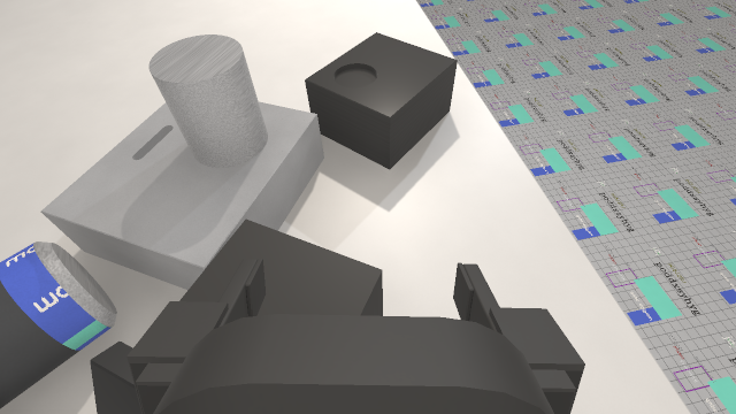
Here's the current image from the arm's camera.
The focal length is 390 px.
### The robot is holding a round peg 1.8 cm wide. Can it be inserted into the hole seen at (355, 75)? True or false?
true

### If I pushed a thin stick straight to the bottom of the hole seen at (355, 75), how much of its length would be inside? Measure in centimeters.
0.4

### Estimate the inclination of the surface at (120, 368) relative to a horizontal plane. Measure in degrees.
29

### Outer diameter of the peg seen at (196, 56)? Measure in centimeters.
4.5

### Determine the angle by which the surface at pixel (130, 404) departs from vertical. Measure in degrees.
30

